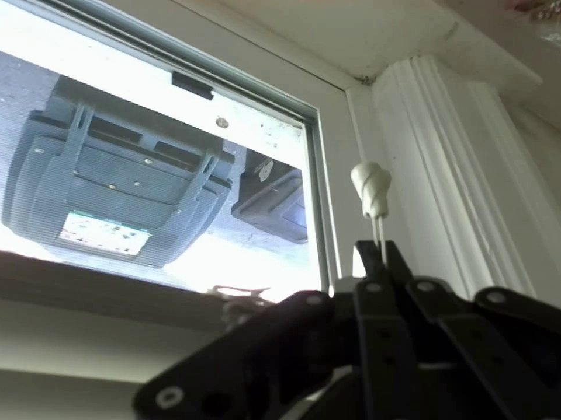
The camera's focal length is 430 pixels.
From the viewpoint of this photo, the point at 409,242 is 262 mm away.
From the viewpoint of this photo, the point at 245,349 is 99 mm away.
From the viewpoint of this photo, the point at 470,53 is 343 mm away.
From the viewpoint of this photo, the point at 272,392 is 106 mm away.
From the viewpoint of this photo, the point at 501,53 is 346 mm away.
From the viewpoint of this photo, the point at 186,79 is 292 mm away.
